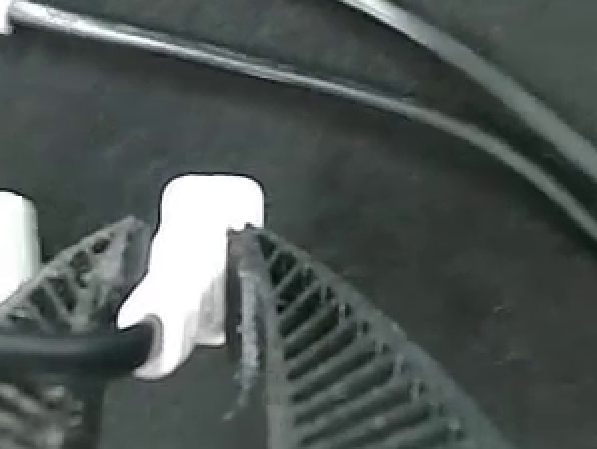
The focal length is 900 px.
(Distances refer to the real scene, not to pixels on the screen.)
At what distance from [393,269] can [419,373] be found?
0.228ft

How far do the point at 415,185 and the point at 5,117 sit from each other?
77 millimetres

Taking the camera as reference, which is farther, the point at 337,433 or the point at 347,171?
the point at 347,171

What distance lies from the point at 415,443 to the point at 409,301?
0.260ft

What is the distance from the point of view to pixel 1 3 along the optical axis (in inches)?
6.12

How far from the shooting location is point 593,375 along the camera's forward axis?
17.3cm

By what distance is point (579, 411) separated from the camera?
0.569ft

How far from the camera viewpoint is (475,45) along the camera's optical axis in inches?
6.56

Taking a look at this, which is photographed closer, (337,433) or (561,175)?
(337,433)

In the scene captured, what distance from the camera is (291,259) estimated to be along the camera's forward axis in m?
0.125

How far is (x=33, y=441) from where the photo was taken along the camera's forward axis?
3.55 inches

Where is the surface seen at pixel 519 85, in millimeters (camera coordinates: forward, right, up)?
(168, 41, 26)

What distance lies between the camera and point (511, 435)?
0.568ft

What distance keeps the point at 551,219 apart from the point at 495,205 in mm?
11

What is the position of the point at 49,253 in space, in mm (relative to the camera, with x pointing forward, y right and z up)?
(168, -47, -5)

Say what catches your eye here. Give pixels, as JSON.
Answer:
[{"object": "small white plug", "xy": [199, 249]}]

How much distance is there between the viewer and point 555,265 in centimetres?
17.1
